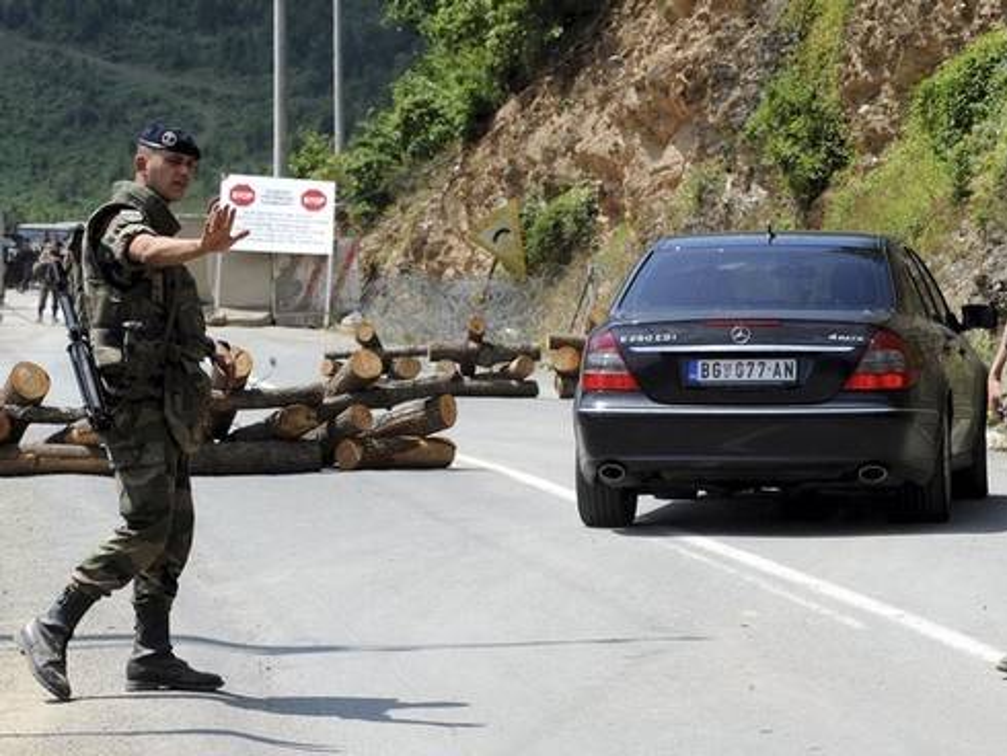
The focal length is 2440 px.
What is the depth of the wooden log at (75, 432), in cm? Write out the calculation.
Edges: (45, 439), (100, 443)
True size ≈ 38.1 cm
Apparent size = √((100 − 45)² + (443 − 439)²) = 55 px
Depth = focal length × true size ÷ apparent size = 2440 × 38.1 ÷ 55 = 1690.3 cm
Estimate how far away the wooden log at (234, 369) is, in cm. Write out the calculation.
Edges: (234, 346), (234, 390)
True size ≈ 31.1 cm
Apparent size = 390 − 346 = 44 px
Depth = focal length × true size ÷ apparent size = 2440 × 31.1 ÷ 44 = 1724.6 cm
